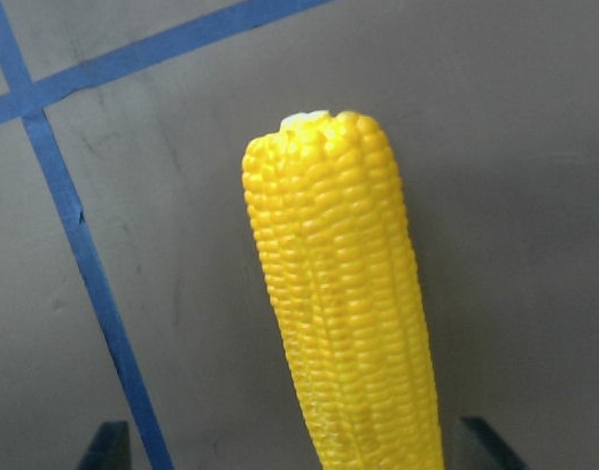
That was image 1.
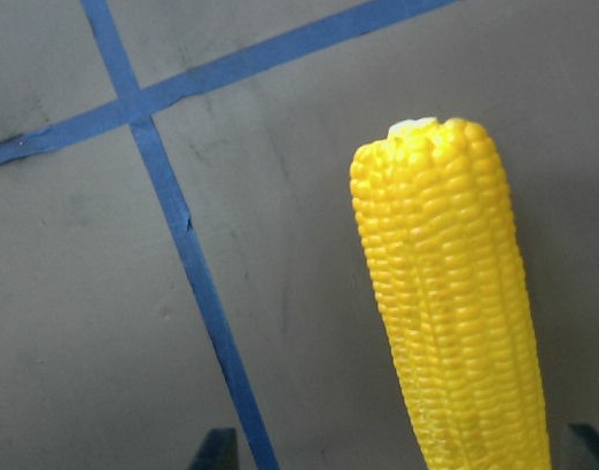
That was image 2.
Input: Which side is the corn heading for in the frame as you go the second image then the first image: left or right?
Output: left
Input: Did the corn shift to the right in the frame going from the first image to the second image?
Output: yes
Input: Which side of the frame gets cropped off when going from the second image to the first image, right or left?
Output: left
